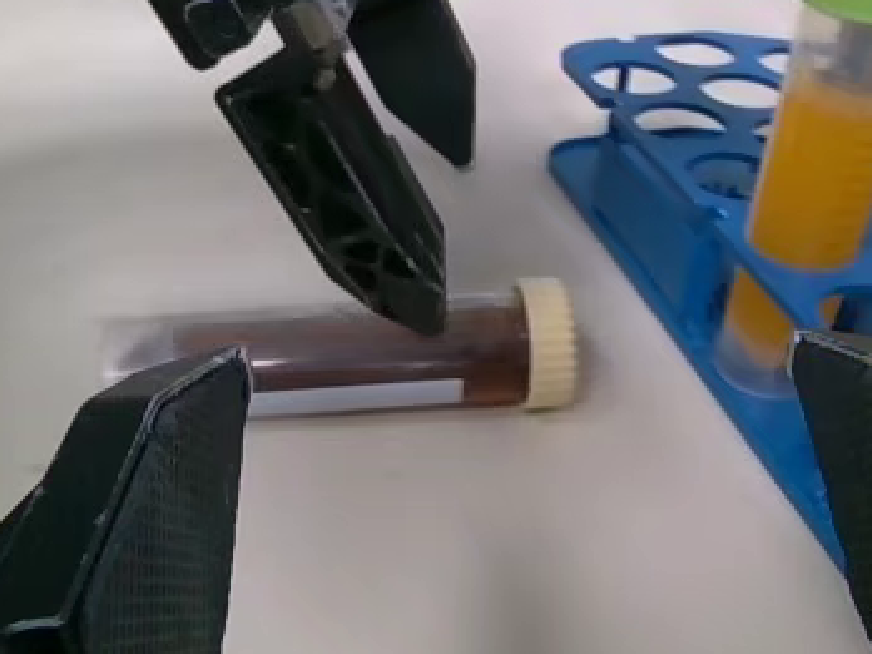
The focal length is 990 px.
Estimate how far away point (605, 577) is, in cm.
21.5
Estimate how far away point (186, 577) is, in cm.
7.9
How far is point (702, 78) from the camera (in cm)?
32.5
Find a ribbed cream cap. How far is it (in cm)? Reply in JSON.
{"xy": [550, 319], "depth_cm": 24.0}
